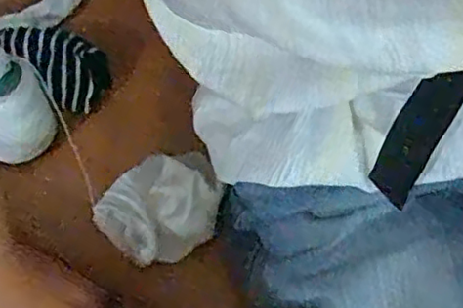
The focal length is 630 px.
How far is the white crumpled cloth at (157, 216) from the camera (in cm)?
52.6
